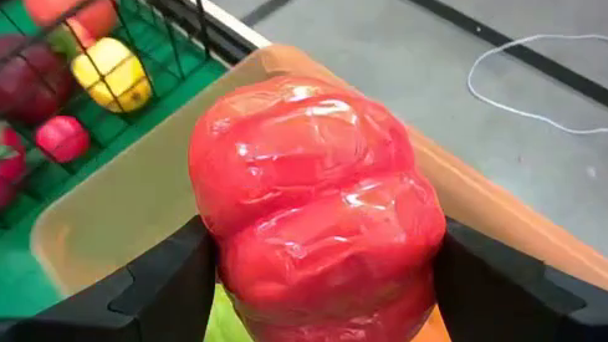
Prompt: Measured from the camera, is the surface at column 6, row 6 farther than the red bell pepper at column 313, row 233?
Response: yes

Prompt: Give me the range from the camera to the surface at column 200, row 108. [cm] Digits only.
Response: 24.8

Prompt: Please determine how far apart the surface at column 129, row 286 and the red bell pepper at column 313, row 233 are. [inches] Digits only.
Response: 1.4

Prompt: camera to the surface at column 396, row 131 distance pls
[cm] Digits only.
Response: 9.4

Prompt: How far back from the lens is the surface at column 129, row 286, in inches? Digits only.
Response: 2.6

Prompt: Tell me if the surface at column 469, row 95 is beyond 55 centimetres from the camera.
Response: yes

